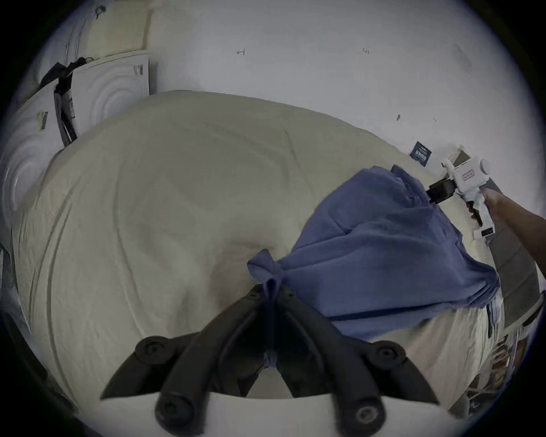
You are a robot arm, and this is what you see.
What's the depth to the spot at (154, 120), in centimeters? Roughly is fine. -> Looks like 30 cm.
